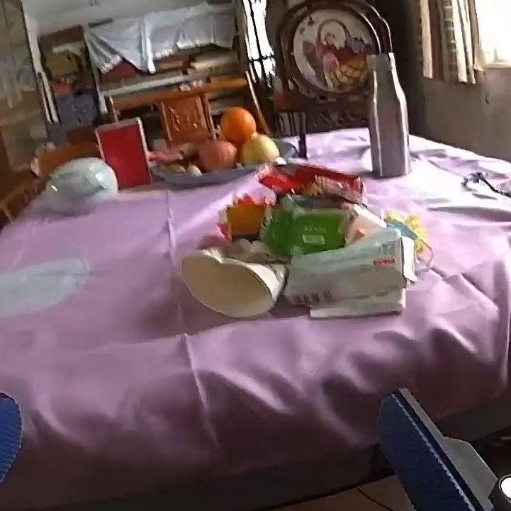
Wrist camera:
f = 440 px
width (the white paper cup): 45 millimetres
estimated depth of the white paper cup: 346 millimetres
